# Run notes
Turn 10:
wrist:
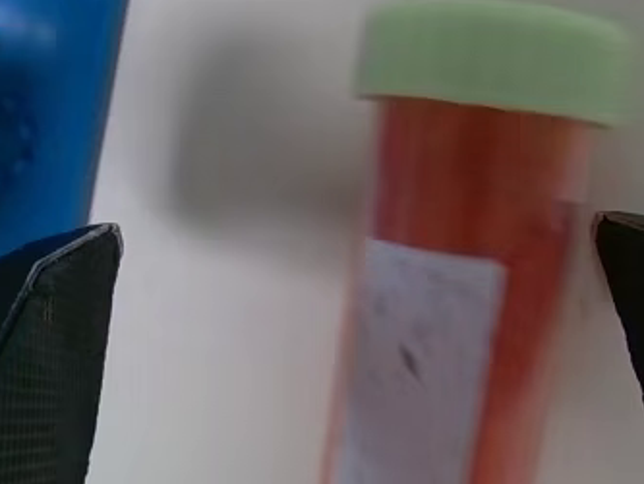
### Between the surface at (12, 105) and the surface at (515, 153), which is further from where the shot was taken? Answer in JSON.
{"value": "surface at (12, 105)"}

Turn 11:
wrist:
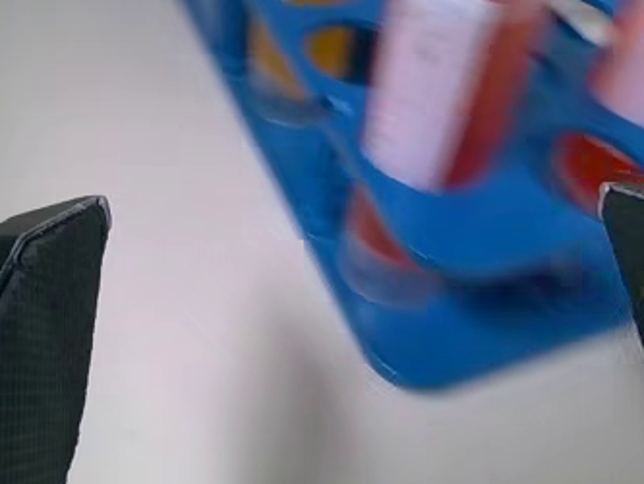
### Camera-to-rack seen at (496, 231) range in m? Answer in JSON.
{"value_m": 0.154}

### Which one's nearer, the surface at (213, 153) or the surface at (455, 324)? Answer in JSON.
{"value": "surface at (455, 324)"}

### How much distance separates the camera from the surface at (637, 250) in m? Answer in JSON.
{"value_m": 0.095}

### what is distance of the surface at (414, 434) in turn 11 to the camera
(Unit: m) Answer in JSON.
{"value_m": 0.166}

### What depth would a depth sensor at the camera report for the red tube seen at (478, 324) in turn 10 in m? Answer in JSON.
{"value_m": 0.093}

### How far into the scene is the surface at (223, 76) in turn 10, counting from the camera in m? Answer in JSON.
{"value_m": 0.119}

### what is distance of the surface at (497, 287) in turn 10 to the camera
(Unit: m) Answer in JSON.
{"value_m": 0.093}

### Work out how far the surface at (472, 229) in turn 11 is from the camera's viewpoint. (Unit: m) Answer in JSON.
{"value_m": 0.154}

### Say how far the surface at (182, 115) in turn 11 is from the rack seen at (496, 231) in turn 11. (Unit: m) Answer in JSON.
{"value_m": 0.106}

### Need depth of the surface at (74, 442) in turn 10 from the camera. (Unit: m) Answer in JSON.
{"value_m": 0.084}

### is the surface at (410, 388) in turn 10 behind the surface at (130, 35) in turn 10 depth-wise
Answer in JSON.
{"value": false}

